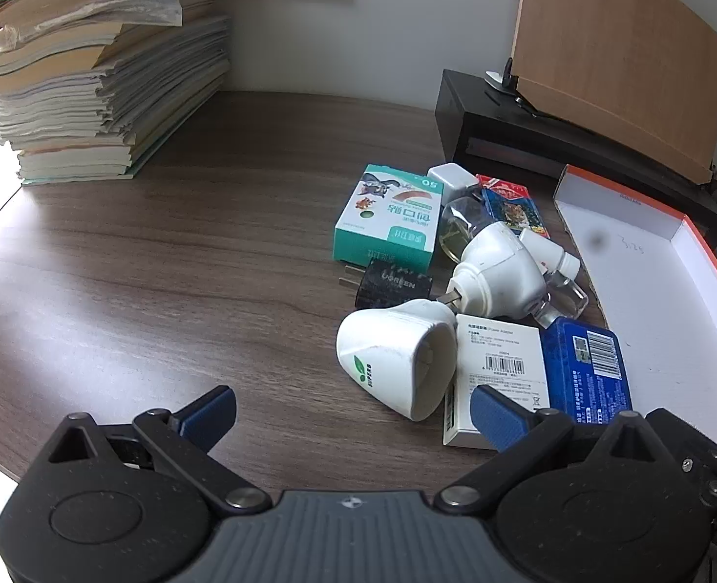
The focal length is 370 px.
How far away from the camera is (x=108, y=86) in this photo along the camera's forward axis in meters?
0.24

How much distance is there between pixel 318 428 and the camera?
186mm

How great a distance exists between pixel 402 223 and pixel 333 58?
0.39m

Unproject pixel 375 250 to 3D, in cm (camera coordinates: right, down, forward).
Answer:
(1.2, -2.8, 25.3)

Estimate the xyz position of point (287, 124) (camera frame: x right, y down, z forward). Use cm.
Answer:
(-8.9, -21.3, 42.5)

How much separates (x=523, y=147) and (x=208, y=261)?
37.4cm

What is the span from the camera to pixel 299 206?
31.0 cm

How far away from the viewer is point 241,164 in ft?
1.16

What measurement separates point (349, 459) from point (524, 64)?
0.44 metres

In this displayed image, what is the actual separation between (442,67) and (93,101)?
0.47 meters

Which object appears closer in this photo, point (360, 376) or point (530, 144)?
point (360, 376)

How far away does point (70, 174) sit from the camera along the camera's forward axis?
0.32 metres

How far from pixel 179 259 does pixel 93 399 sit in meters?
0.12

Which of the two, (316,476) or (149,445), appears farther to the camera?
(316,476)

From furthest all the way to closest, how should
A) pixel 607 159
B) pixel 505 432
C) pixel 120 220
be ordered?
pixel 607 159 → pixel 120 220 → pixel 505 432

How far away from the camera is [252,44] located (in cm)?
46.2

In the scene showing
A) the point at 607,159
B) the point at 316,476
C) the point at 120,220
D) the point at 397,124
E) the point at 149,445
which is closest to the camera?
the point at 149,445

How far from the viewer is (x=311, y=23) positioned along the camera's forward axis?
0.44 metres

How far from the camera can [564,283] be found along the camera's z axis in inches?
9.71

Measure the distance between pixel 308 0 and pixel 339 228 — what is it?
1.386 feet

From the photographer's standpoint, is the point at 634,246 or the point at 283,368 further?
the point at 634,246

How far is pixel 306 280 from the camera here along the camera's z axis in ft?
0.84

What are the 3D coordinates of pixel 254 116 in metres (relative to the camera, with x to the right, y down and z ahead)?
(-0.139, -0.238, 0.440)
